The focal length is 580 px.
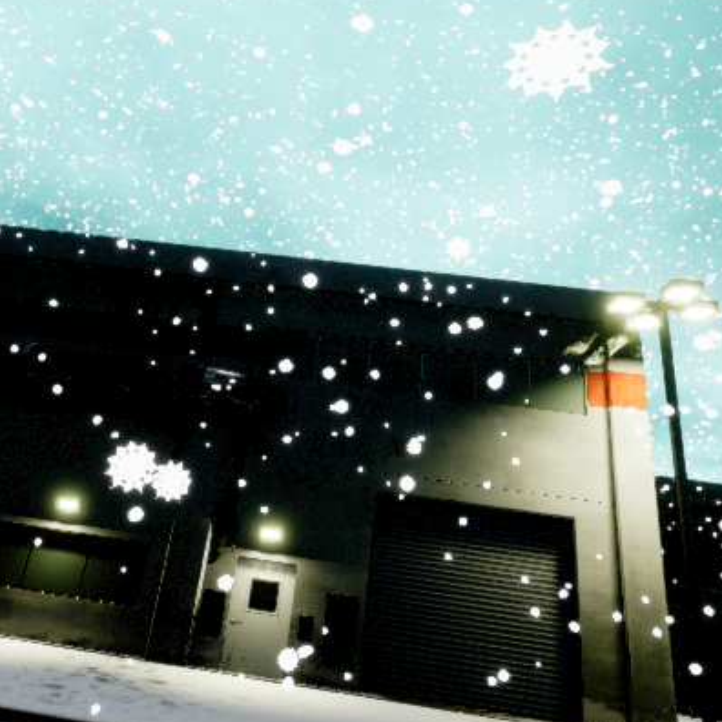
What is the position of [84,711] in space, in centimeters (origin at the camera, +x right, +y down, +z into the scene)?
(-384, 481, 798)

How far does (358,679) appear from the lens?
1397cm

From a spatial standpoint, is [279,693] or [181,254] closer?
[279,693]

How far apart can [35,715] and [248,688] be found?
4.88 metres

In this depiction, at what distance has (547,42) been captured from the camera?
110cm

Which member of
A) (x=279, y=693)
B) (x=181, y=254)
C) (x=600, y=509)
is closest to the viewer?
(x=279, y=693)

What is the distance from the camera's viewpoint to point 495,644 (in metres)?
14.8

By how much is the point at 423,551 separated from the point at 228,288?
8.97m

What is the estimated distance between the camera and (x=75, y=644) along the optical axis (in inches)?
538

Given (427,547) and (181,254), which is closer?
(427,547)

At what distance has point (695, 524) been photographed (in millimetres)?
29591

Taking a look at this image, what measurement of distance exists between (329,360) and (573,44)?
51.5ft

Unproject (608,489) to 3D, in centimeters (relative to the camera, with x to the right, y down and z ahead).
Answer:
(623, 325, 1594)

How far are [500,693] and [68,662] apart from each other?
9.60 meters

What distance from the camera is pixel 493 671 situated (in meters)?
14.6

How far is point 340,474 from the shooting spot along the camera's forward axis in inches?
610

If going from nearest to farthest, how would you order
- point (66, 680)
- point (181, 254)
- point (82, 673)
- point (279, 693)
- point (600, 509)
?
point (66, 680)
point (82, 673)
point (279, 693)
point (600, 509)
point (181, 254)

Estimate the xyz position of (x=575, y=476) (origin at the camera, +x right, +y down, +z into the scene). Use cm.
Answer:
(544, 295, 1598)

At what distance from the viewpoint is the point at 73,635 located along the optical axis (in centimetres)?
1372

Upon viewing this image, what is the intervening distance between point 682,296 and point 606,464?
4651mm

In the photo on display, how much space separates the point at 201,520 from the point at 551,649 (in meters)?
8.95

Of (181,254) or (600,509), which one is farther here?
(181,254)

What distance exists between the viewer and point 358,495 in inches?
605
